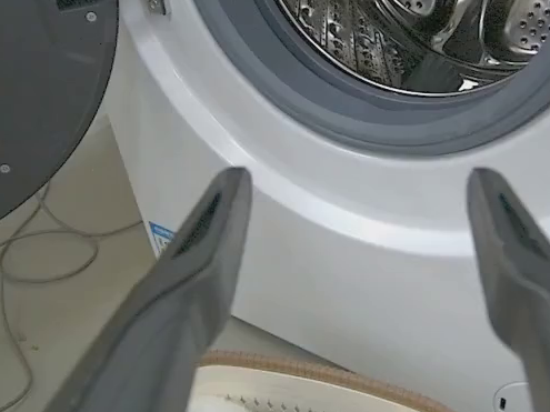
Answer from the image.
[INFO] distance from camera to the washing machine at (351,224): 477 millimeters.
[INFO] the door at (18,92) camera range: 467 millimeters.
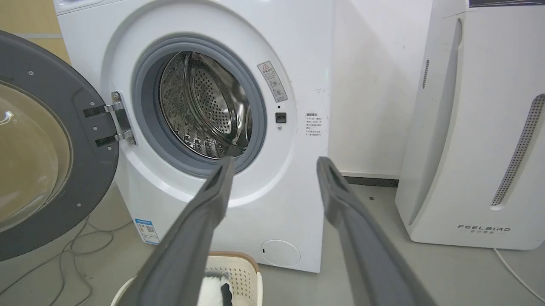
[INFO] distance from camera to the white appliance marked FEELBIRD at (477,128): 469 millimeters.
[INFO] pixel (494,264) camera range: 581 millimeters.
